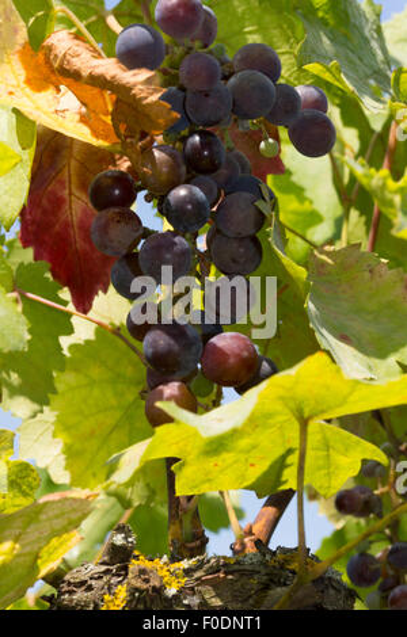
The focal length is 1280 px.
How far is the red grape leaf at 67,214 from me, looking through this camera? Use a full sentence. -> The z-distance from the camera to the red grape leaf at 67,214 is 38.9 centimetres.
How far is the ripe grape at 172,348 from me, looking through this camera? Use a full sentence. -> The z-distance from the camera to the ripe grape at 172,348 is 32.0 centimetres.
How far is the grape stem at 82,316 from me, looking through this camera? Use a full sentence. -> The z-distance from the camera to the grape stem at 82,316 is 38.9 centimetres.
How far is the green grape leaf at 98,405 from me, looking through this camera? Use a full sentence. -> The z-distance from the camera to the green grape leaf at 98,405 is 43.4 centimetres.
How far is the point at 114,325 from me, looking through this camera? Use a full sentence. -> The z-distance from the camera to the point at 114,325 is 43.9 centimetres.
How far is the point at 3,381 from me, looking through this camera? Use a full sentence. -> The z-distance from the camera to the point at 3,381 is 38.1 centimetres.
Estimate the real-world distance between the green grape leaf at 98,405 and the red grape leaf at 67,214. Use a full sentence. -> Taking depth into account, the green grape leaf at 98,405 and the red grape leaf at 67,214 are 7.6 centimetres apart.
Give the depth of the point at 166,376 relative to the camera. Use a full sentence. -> The camera sees the point at 166,376 at a depth of 32.5 centimetres.
